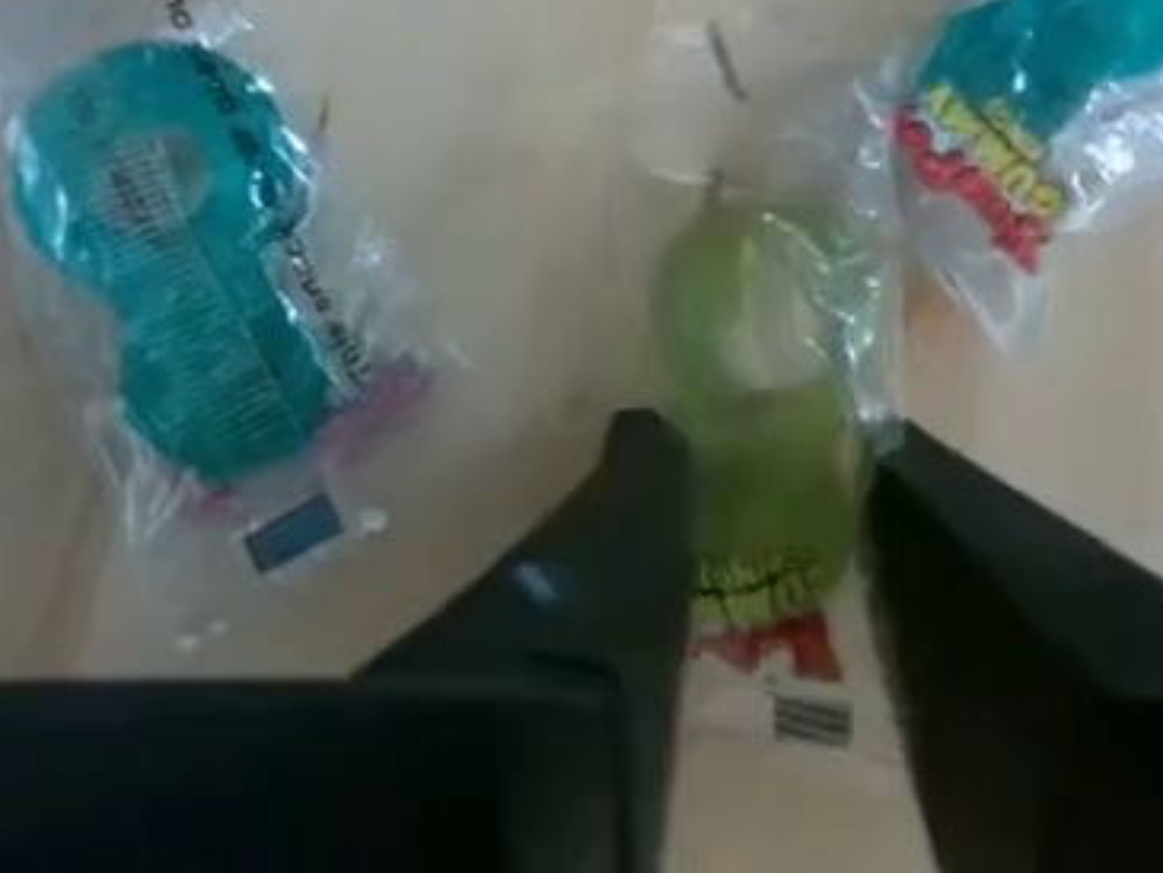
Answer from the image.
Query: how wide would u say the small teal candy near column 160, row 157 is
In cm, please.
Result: about 2.1 centimetres
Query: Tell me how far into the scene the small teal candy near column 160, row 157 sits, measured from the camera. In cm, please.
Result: about 10.0 centimetres
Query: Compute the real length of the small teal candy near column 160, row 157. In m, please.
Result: about 0.043 metres
